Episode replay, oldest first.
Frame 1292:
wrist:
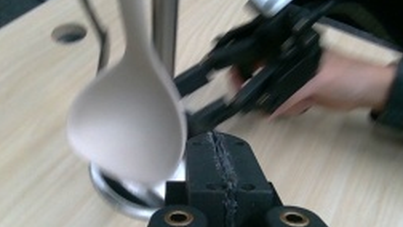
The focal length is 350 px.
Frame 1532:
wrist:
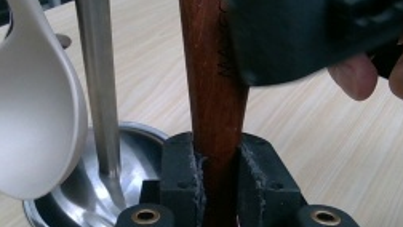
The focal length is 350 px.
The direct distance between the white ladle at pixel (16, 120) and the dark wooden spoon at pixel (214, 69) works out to 0.14 meters.
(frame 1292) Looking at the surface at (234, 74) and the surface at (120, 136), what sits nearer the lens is the surface at (120, 136).
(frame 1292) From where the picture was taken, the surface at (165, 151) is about 0.22 meters away.
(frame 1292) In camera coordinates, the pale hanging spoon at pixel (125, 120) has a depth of 0.24 meters.
